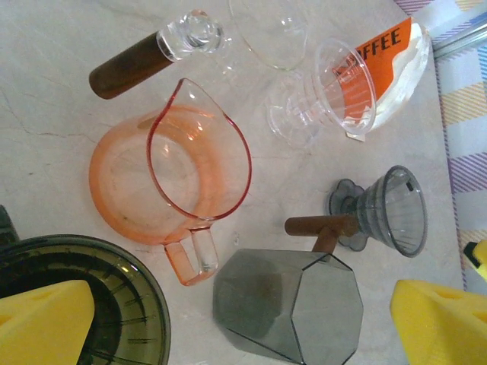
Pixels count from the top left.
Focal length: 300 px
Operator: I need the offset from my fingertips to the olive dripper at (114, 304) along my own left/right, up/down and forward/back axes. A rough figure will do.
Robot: 72 mm to the left, then 65 mm down, then 55 mm forward
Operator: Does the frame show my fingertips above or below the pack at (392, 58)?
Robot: below
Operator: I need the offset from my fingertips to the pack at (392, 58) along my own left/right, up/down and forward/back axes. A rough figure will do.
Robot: 199 mm to the right, then 50 mm up, then 348 mm forward
